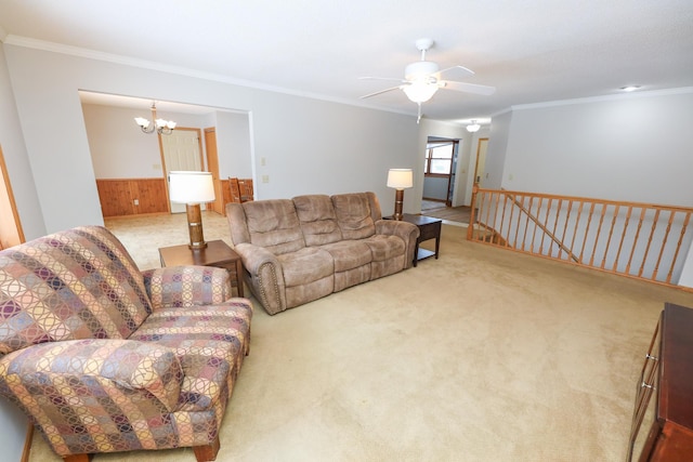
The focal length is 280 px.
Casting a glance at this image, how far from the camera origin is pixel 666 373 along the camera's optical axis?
3.37 feet

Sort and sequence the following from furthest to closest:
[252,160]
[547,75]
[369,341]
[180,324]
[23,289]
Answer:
[252,160] → [547,75] → [369,341] → [180,324] → [23,289]

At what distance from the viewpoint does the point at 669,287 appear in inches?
122

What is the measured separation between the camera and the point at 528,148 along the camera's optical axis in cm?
483

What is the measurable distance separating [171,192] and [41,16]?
1.45 metres

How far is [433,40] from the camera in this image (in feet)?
7.43

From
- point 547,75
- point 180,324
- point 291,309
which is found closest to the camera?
point 180,324

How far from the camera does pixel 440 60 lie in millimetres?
2713

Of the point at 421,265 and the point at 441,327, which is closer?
the point at 441,327

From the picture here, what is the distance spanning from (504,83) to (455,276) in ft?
7.97

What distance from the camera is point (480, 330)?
2.29 meters

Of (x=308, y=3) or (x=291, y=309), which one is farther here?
(x=291, y=309)

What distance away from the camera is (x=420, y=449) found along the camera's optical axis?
1340 mm

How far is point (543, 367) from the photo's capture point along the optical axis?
1.89 m

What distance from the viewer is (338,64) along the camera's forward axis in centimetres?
289

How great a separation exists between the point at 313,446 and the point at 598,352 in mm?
2102

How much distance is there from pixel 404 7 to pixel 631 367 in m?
2.79

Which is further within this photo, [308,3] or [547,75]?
[547,75]

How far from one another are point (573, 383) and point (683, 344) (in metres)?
0.75

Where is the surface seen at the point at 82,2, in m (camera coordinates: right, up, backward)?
(-1.69, 1.46, -1.82)

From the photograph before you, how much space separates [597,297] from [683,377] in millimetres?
2310

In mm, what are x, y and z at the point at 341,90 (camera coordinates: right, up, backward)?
(-69, 1980, -3988)

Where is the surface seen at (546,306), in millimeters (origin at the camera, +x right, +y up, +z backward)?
(1884, -715, -2674)
